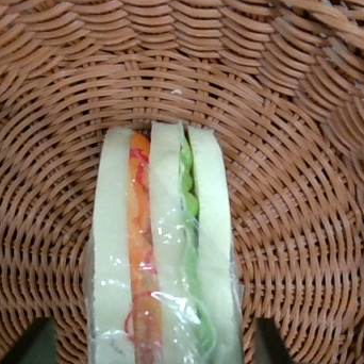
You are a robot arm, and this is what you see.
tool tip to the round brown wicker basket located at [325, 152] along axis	37mm
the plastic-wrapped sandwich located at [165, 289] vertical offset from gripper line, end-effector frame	Up: 27mm
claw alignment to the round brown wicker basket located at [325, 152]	Right: 75mm; up: 69mm
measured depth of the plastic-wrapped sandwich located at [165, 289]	135mm
